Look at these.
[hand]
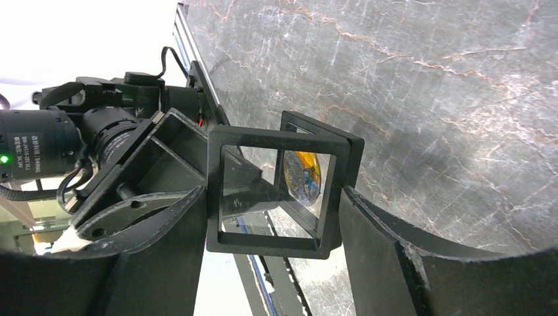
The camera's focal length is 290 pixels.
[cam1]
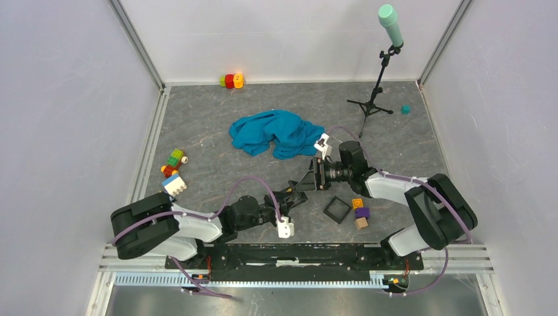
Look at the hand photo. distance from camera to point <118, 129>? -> 23.8 cm
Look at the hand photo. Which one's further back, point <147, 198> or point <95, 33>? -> point <95, 33>
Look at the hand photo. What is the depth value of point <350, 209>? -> 12.0 cm
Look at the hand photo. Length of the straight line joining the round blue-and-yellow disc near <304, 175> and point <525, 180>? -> 10.3 cm
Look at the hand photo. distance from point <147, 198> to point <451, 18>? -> 20.5 cm
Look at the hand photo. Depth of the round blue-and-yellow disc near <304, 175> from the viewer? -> 15.4 cm
